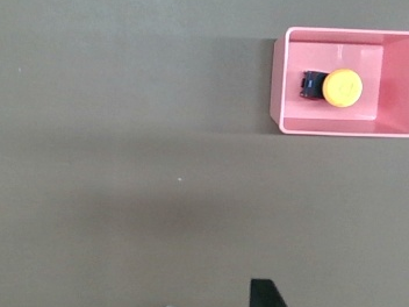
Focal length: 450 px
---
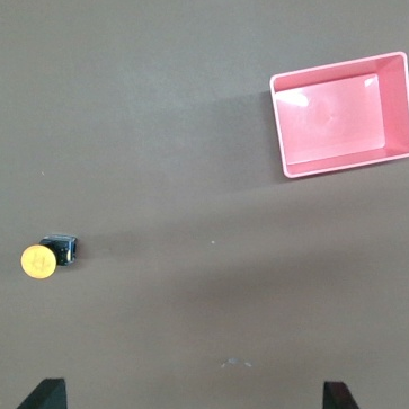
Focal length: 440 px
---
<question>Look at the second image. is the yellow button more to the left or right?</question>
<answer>left</answer>
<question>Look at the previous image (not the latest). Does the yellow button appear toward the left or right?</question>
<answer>right</answer>
